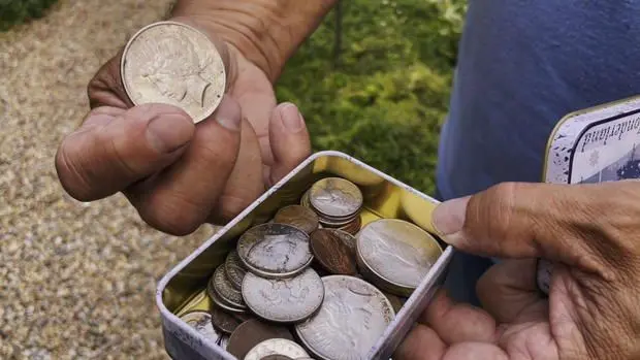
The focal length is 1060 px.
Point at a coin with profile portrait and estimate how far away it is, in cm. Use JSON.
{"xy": [173, 68], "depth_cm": 39.8}
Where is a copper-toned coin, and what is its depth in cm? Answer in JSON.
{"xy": [297, 218], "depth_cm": 38.3}
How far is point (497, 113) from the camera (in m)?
0.422
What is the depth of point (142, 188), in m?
0.390
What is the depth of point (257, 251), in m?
0.364
